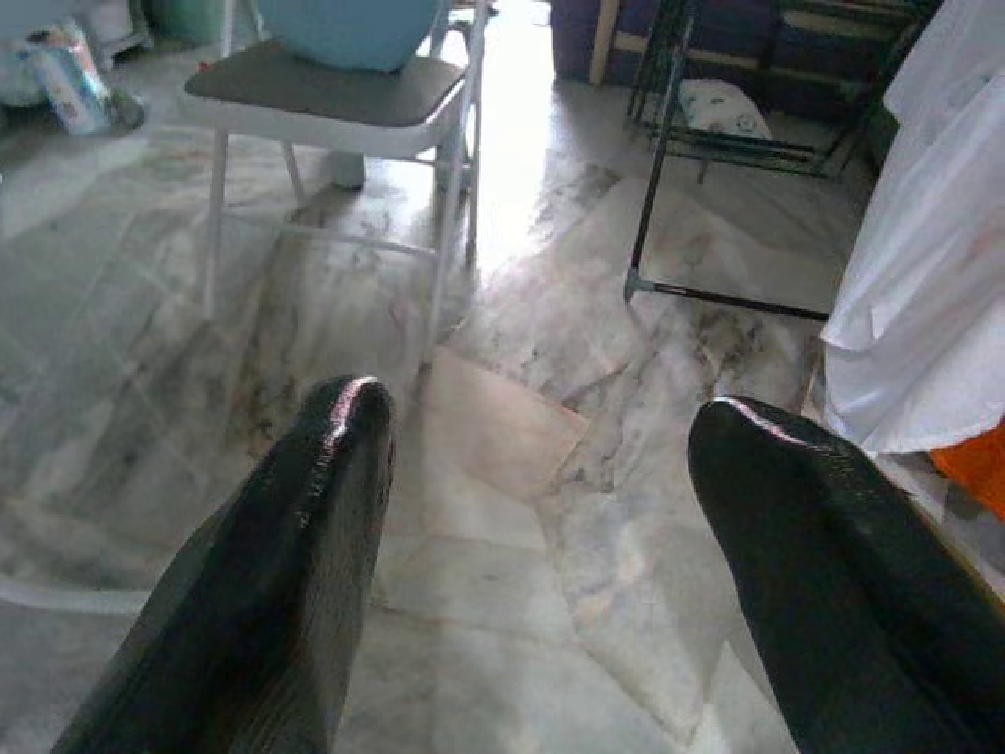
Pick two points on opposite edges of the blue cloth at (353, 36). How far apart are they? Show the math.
Actual size ≈ 22.7 cm
Opposite edges: (274, 36), (424, 36)
Apparent size = 424 - 274 = 150 px
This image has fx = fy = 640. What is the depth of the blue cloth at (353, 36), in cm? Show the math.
Depth = focal length × actual size / apparent size = 640 × 22.7 / 150 = 96.9 cm
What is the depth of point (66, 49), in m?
1.392
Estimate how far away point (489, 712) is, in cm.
72.7
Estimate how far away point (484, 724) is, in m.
0.717
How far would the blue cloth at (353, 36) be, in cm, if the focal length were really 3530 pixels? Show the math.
Depth = focal length × actual size / apparent size = 3530 × 22.7 / 150 = 534.2 cm
